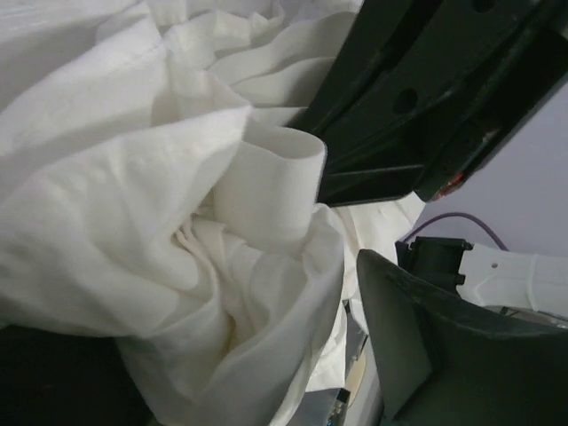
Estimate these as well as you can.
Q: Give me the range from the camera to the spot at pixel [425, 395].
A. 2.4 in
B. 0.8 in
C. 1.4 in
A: A
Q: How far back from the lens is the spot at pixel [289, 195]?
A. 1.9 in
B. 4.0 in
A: B
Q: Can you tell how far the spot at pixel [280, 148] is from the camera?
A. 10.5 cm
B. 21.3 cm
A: A
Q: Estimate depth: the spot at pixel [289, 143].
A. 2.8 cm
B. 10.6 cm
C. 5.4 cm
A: B
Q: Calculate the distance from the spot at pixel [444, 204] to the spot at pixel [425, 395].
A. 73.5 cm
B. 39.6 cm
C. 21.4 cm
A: A
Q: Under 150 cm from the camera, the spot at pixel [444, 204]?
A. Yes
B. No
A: A
